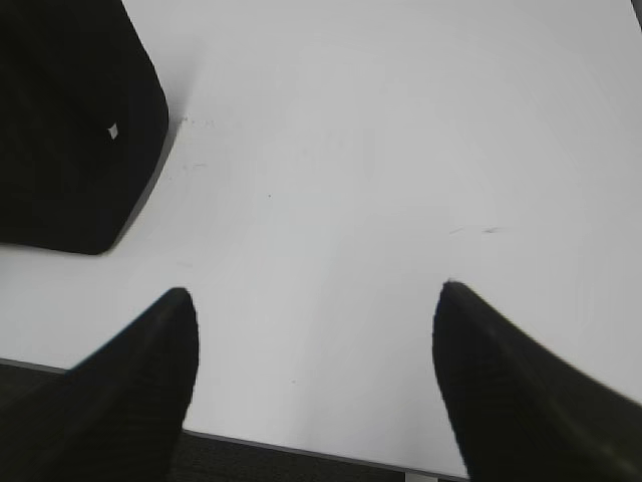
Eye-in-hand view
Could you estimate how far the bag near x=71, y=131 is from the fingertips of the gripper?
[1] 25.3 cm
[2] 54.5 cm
1

